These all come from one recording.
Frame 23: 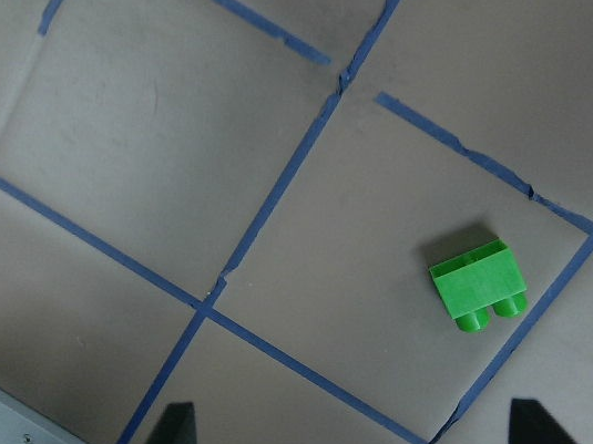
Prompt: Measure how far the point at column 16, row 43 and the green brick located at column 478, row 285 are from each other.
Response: 432 millimetres

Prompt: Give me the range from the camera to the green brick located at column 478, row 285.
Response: 393 millimetres

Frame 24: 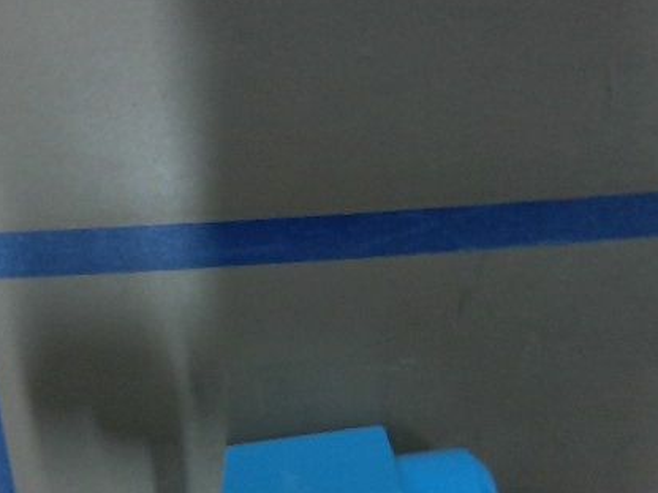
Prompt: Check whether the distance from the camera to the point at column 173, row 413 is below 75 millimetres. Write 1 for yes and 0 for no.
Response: 0

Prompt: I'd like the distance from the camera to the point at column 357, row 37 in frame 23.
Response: 401 millimetres

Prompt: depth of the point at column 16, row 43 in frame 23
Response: 444 millimetres

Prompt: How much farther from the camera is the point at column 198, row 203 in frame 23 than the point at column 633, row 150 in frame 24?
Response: 296 millimetres

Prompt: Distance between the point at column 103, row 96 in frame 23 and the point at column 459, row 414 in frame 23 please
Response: 414 millimetres

